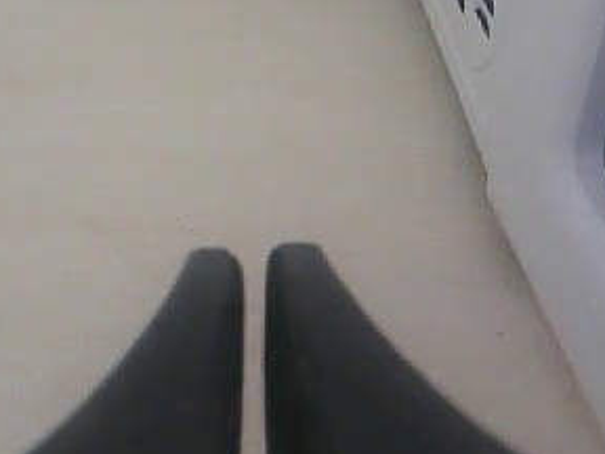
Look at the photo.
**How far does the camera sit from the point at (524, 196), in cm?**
Approx. 39.6 cm

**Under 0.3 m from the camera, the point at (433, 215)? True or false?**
False

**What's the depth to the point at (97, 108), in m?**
Approx. 0.473 m

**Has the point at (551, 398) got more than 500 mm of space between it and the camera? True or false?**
False

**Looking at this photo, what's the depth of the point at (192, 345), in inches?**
Approx. 3.6 in

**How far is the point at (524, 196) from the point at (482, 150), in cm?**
Approx. 5.1 cm

